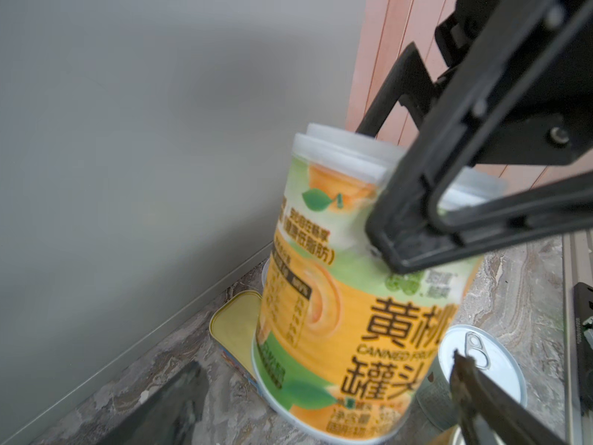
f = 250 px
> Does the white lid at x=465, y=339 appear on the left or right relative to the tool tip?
Confirmed: right.
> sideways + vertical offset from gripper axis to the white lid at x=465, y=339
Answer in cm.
The gripper should go 13.5 cm right and 10.6 cm down.
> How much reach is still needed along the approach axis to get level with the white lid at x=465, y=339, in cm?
Around 10.6 cm forward.
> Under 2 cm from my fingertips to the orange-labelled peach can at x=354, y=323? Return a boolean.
False
